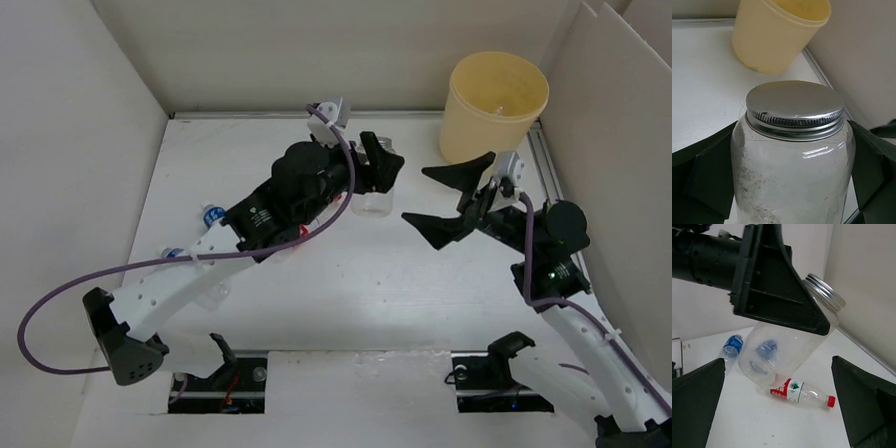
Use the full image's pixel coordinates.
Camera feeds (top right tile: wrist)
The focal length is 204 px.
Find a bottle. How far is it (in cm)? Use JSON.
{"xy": [793, 161], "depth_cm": 9.2}
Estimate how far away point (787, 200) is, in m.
0.099
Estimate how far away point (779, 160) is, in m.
0.092
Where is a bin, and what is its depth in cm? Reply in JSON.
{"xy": [778, 24], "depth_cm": 47.5}
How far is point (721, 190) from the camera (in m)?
0.104
